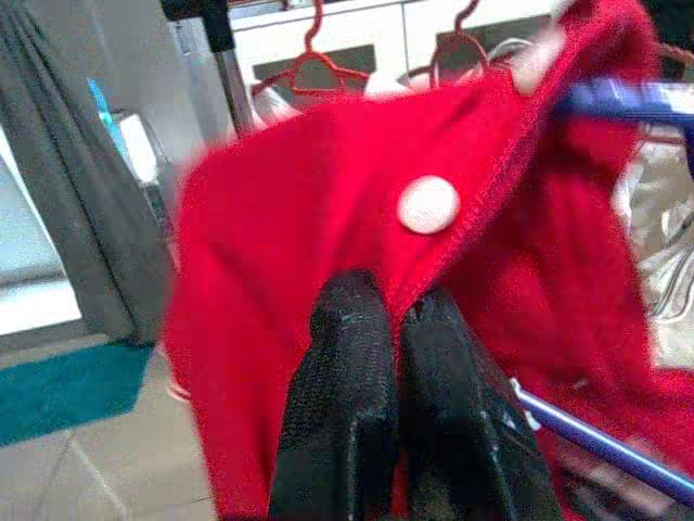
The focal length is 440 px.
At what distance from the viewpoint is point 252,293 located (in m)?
0.129

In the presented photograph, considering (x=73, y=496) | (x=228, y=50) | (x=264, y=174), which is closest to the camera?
(x=264, y=174)

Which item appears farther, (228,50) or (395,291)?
(228,50)

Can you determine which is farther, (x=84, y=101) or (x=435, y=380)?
(x=84, y=101)

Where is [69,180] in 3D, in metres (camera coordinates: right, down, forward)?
(-0.660, -0.189, 1.033)

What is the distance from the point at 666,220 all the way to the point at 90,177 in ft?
3.663

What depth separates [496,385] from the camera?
63mm

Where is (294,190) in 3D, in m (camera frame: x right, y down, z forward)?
(-0.015, -0.019, 0.118)

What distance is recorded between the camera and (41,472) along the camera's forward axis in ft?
3.142

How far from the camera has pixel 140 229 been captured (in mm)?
1114

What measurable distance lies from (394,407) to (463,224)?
0.037 metres

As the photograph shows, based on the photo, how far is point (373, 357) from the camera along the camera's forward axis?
0.207ft

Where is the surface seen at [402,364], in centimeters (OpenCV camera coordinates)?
(0.8, 1.6, 7.0)

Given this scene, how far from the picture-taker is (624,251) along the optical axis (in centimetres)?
10.8

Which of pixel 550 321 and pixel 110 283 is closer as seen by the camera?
pixel 550 321

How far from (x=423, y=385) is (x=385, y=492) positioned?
1.5cm

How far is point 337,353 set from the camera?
0.064m

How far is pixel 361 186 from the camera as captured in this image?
103 mm

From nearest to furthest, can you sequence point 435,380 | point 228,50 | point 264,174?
point 435,380 < point 264,174 < point 228,50

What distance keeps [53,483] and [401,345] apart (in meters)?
1.170

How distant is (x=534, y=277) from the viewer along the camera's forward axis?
0.112 metres

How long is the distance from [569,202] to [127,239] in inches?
46.17
